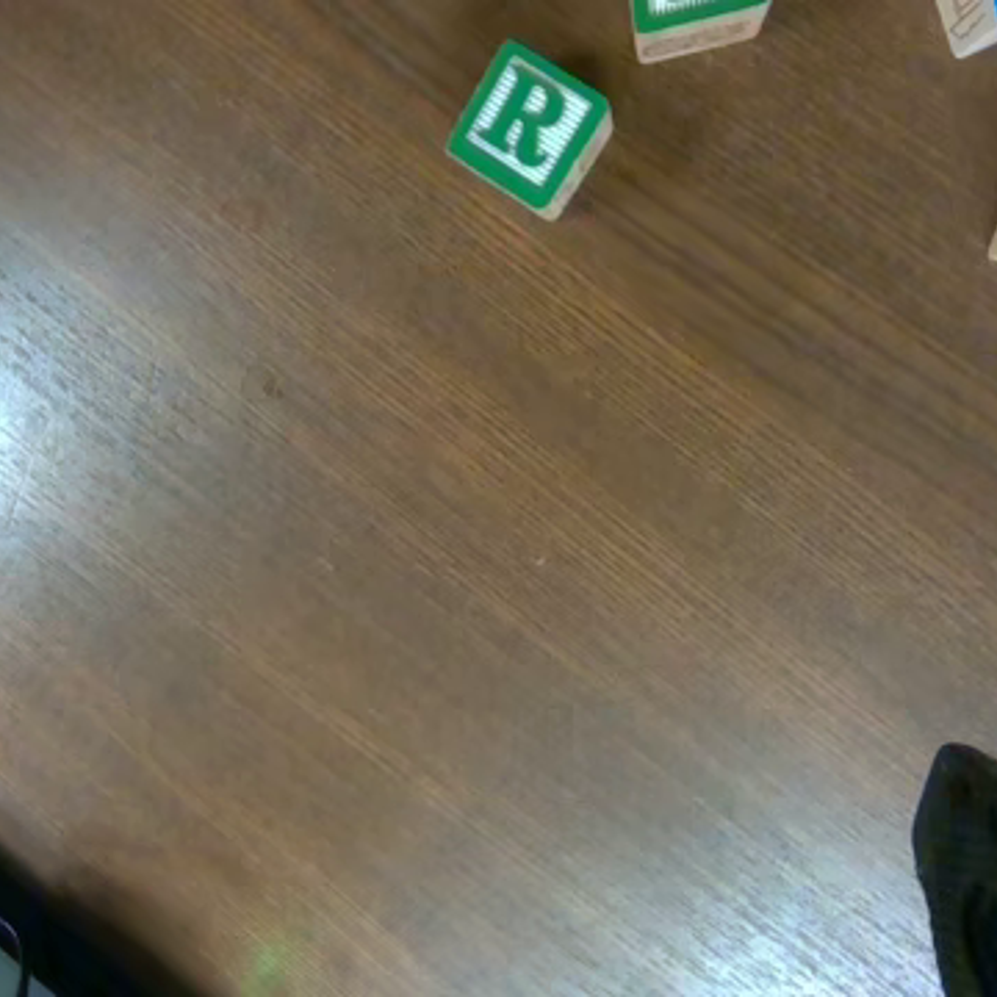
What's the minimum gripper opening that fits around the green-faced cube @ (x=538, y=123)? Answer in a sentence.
A grasp on the green-faced cube @ (x=538, y=123) requires a jaw opening of about 3.3 cm.
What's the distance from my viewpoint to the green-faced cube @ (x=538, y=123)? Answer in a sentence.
The camera's distance to the green-faced cube @ (x=538, y=123) comes out to 21.6 cm.
